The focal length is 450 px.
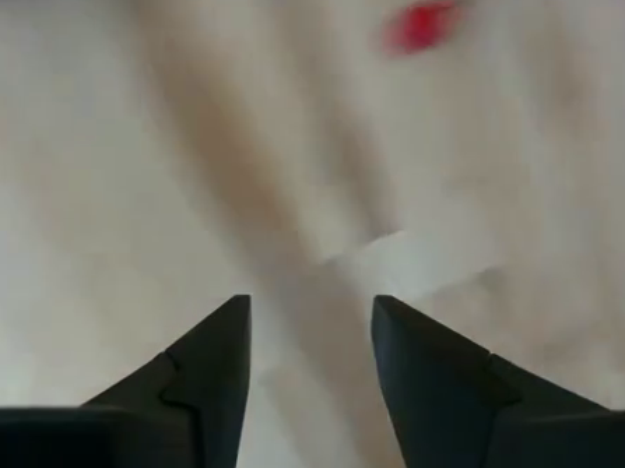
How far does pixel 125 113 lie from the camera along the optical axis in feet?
0.686

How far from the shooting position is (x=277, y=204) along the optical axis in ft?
0.750

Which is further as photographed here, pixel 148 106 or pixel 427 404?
pixel 148 106

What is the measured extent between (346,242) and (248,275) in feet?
0.178

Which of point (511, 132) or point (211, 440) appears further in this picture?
point (511, 132)

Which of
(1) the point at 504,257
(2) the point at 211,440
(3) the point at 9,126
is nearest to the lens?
(2) the point at 211,440

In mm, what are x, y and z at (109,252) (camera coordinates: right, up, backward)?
(-104, -9, -225)

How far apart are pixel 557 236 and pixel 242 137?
6.84 inches

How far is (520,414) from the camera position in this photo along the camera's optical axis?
0.190 feet

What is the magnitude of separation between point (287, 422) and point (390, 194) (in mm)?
144

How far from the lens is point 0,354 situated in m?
0.232

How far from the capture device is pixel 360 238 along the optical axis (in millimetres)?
238

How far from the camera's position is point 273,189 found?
22.6 cm

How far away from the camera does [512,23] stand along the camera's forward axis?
0.218 m

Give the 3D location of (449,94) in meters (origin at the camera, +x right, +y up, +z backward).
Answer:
(0.066, 0.067, -0.224)

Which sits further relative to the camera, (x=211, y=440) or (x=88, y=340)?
(x=88, y=340)

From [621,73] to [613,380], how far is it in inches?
6.87

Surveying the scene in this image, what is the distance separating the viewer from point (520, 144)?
23.5 cm

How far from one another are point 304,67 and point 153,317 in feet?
0.490

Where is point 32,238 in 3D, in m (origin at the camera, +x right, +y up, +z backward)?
(-0.142, -0.002, -0.219)

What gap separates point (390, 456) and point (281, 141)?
0.199 meters

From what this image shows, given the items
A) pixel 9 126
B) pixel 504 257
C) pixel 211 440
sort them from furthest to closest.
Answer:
pixel 504 257
pixel 9 126
pixel 211 440

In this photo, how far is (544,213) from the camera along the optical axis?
0.806 feet
